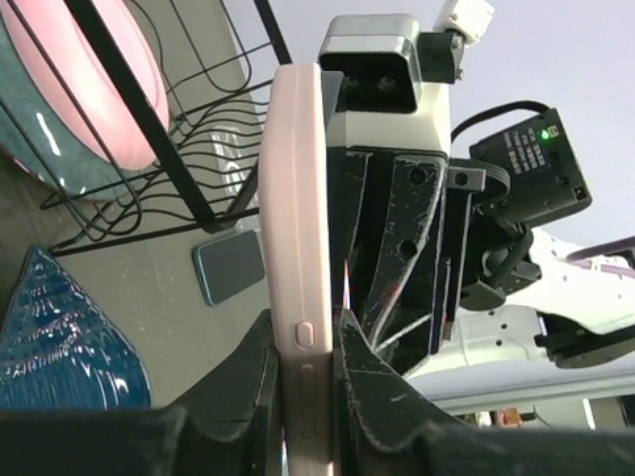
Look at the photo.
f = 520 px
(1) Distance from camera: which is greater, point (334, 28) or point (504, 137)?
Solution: Point (504, 137).
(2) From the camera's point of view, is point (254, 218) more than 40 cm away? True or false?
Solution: True.
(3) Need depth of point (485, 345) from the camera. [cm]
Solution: 57.6 cm.
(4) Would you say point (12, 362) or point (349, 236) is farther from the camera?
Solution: Point (12, 362).
